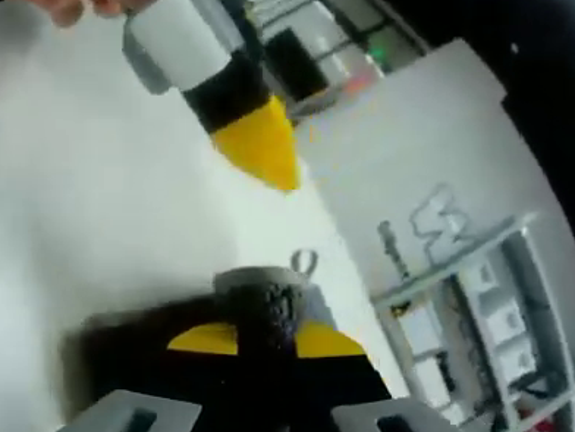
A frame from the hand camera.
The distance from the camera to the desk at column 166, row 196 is 0.23 m.
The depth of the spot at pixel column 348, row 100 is 2.69 m.
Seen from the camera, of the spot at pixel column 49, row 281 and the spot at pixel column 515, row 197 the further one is the spot at pixel column 515, row 197.
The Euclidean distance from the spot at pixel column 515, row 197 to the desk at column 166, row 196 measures 2.95 m.
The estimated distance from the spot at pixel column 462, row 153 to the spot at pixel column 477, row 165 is 0.18 m.
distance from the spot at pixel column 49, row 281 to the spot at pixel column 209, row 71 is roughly 0.11 m
